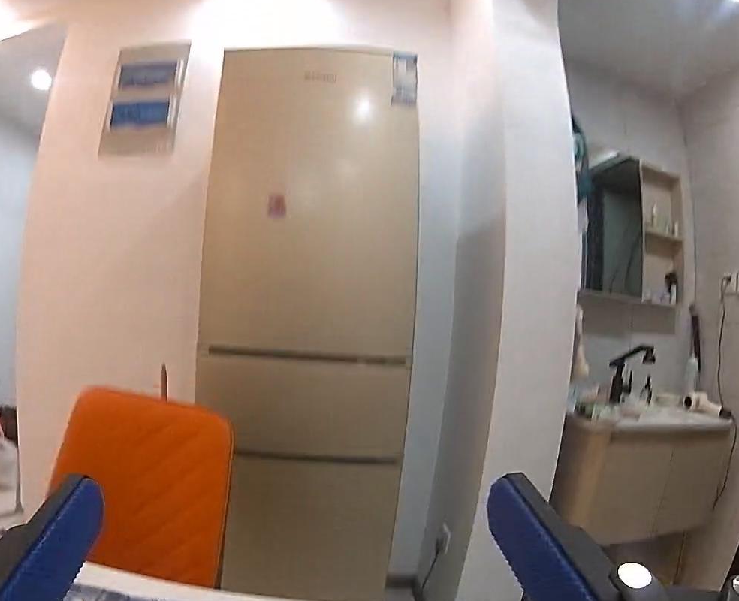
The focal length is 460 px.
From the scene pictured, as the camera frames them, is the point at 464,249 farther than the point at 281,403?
Yes

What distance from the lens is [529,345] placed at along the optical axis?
1.203 m

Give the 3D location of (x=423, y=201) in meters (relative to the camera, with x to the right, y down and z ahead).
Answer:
(0.199, -0.356, 1.641)

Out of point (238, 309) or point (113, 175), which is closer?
point (238, 309)

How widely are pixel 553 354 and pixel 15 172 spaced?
141.98 inches

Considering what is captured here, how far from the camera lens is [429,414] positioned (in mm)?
1617

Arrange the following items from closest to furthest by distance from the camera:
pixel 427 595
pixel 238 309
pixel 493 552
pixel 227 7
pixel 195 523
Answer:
1. pixel 195 523
2. pixel 238 309
3. pixel 493 552
4. pixel 427 595
5. pixel 227 7

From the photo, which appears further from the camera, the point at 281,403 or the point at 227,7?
the point at 227,7

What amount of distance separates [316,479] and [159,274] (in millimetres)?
936

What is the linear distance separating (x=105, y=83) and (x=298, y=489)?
5.565 feet

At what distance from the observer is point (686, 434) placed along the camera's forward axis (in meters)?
1.239

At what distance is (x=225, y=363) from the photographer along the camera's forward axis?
1037 millimetres

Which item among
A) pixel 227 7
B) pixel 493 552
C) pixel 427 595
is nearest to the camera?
pixel 493 552

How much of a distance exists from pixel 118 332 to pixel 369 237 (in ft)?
3.336

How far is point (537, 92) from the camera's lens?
1.242 m

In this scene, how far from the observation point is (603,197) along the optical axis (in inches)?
65.43

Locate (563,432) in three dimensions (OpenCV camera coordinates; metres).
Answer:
(0.614, 0.389, 1.303)

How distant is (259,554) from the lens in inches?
40.40

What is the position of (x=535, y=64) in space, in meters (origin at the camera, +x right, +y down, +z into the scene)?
(0.542, -0.738, 1.245)

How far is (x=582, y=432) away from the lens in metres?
1.233

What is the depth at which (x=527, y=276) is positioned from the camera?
121.2 cm

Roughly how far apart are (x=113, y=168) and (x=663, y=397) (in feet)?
7.825

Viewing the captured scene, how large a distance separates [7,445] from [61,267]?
4.023ft
